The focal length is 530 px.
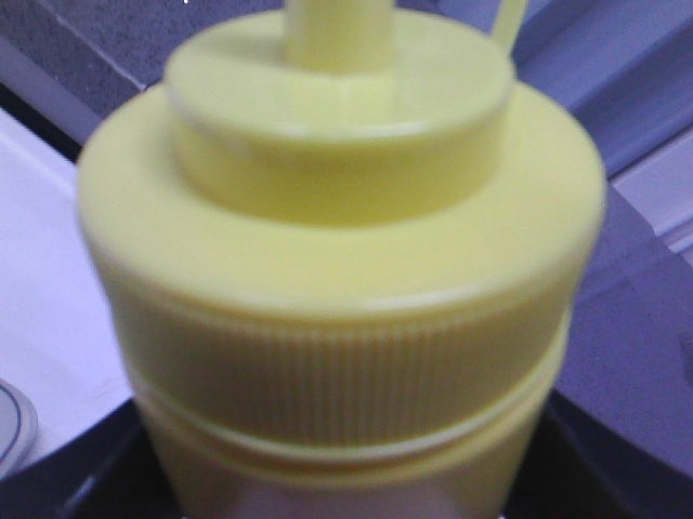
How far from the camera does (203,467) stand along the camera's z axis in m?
0.065

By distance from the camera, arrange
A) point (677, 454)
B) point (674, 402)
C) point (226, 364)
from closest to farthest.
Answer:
point (226, 364)
point (677, 454)
point (674, 402)

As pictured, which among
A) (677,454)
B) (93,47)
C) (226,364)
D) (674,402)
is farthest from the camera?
(674,402)

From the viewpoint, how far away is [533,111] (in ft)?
0.238

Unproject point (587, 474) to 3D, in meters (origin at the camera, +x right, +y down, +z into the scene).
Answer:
(0.030, 0.028, 0.065)

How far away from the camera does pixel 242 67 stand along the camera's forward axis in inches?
2.34

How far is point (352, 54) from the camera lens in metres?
0.057

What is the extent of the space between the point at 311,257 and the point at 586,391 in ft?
1.535

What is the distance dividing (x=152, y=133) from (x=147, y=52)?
30.2cm

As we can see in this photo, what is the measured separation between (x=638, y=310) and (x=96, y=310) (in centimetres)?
59.7

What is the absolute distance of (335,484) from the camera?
0.197 ft

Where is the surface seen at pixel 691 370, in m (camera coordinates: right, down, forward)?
(0.422, 0.150, 0.652)

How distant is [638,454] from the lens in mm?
68

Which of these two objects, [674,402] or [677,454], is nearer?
[677,454]

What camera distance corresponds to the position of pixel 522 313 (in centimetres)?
5.5

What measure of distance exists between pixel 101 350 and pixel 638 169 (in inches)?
34.99

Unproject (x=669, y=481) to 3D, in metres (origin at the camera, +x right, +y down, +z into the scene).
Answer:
(0.038, 0.027, 0.063)

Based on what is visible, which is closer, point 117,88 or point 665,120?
point 117,88

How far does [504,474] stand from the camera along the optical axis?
7.0cm

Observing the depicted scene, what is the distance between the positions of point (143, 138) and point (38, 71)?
0.335m

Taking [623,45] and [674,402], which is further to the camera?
[623,45]

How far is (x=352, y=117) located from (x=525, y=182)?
0.023 meters

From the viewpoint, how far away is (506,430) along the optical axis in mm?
69
